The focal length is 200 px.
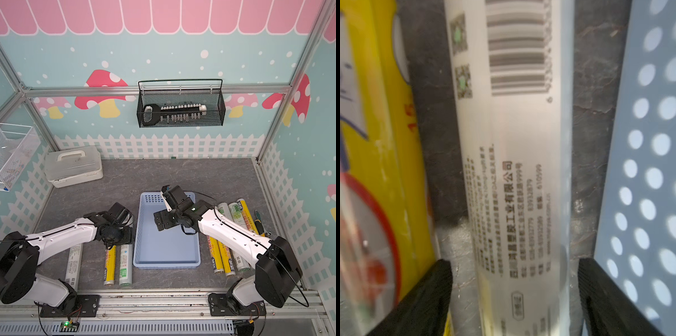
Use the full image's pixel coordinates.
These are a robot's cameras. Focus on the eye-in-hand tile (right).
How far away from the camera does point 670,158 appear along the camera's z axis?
3.42 inches

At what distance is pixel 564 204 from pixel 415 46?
0.100m

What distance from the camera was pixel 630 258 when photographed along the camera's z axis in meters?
0.112

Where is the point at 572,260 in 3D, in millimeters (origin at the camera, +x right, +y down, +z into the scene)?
(48, 63, 145)

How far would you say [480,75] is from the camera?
6.6cm

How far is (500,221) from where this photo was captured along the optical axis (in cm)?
8.0

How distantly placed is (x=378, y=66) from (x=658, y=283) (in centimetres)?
14.5

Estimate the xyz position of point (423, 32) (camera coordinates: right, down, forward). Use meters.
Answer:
(-0.041, -0.062, 0.094)

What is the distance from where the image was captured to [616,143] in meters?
0.118

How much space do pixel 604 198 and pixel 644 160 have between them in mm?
40

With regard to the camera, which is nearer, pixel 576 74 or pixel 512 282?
pixel 512 282

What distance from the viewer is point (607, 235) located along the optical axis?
13.1cm

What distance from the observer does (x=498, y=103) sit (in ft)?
0.222

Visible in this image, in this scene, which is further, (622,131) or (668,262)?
(622,131)

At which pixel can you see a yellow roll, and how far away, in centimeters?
[374,113], 6.7 centimeters

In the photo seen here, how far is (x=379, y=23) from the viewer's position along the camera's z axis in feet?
0.205

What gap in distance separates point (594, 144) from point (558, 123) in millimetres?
65
